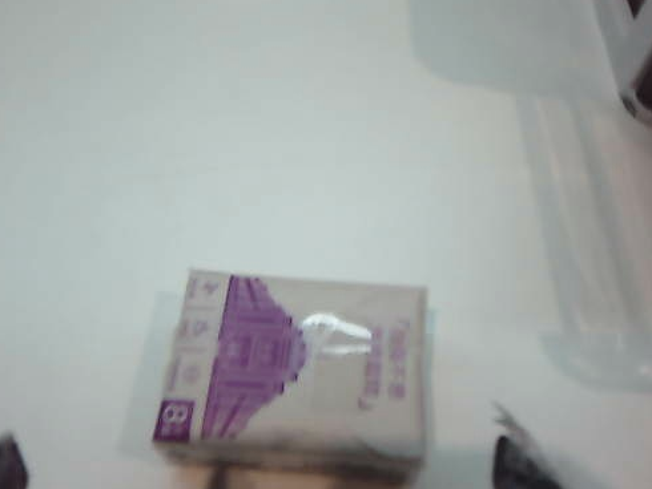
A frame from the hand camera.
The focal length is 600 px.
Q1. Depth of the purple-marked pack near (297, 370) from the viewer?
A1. 17.2 centimetres.

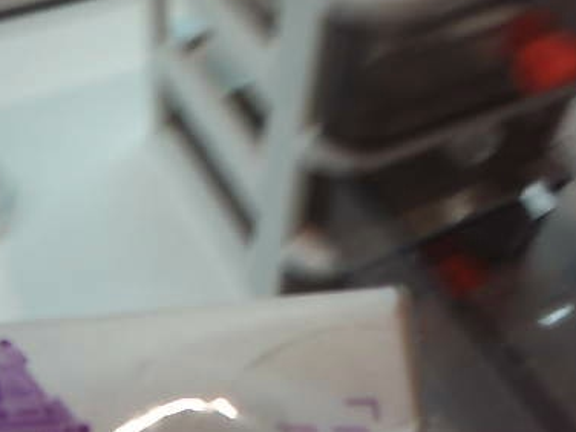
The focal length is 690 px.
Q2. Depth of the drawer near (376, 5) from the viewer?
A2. 17.6 centimetres.

